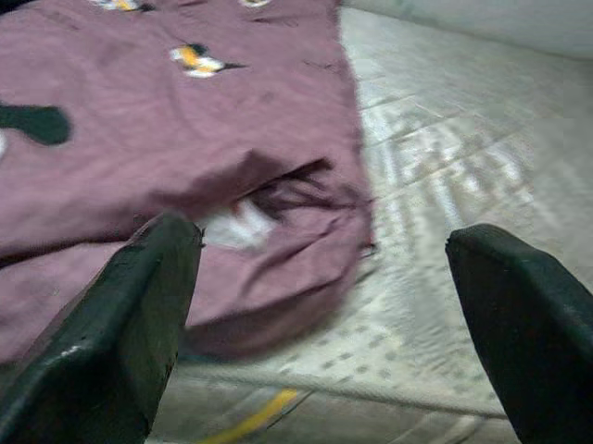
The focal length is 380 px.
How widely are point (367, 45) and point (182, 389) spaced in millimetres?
961

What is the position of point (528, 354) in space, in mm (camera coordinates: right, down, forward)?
(42, 25, 69)

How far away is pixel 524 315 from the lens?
6.9cm

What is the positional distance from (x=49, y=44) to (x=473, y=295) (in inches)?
28.20

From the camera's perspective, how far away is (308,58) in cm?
74.6

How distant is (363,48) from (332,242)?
80.9 cm

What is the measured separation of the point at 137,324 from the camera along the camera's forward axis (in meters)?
0.063

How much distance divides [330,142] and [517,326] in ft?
1.431

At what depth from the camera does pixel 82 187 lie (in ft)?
0.913

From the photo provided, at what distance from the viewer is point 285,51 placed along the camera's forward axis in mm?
756

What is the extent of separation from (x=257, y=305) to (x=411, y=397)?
0.477 ft

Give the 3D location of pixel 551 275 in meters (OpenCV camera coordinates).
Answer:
(0.046, 0.010, 0.068)

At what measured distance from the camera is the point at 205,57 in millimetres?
666

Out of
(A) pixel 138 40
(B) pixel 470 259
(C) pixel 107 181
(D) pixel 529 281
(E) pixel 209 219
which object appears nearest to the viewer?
(D) pixel 529 281

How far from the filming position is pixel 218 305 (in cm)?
25.4

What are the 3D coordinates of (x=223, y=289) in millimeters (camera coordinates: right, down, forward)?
(-49, 48, 259)

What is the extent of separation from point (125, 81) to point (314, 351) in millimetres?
465

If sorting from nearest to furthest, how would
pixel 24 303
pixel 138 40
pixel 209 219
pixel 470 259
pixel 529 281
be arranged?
pixel 529 281 < pixel 470 259 < pixel 24 303 < pixel 209 219 < pixel 138 40

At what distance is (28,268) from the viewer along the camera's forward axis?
252 millimetres

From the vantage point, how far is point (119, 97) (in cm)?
50.8

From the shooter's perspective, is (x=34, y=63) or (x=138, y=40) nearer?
(x=34, y=63)

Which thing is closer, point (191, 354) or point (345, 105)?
point (191, 354)

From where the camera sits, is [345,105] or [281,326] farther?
[345,105]
